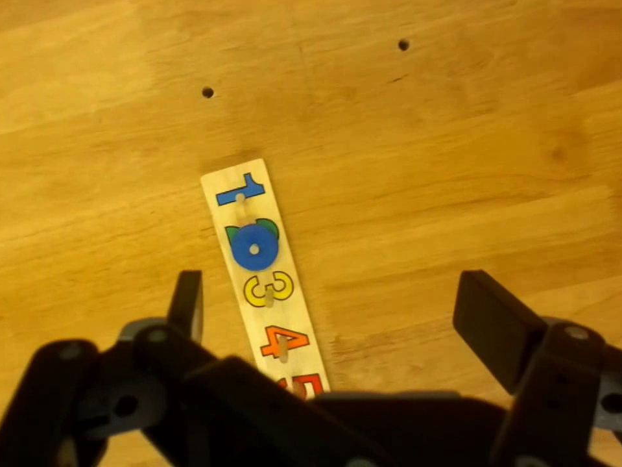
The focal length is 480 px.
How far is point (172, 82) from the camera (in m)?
0.381
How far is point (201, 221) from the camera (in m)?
0.395
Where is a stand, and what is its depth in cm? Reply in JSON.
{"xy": [274, 316], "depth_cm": 39.7}
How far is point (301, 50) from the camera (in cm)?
37.2
